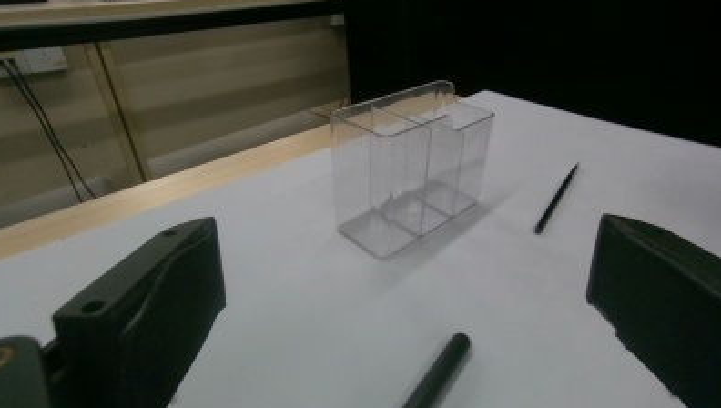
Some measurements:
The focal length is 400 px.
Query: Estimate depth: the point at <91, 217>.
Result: 0.385 m
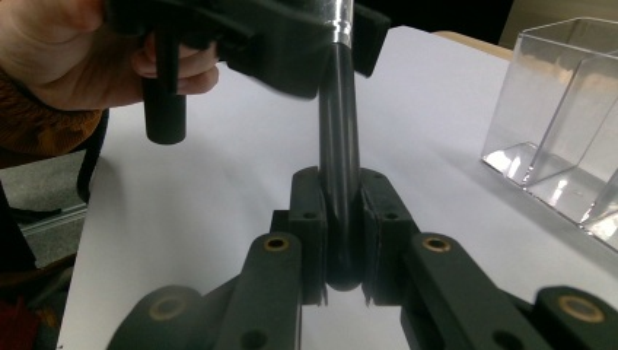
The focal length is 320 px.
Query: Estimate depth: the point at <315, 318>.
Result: 0.167 m
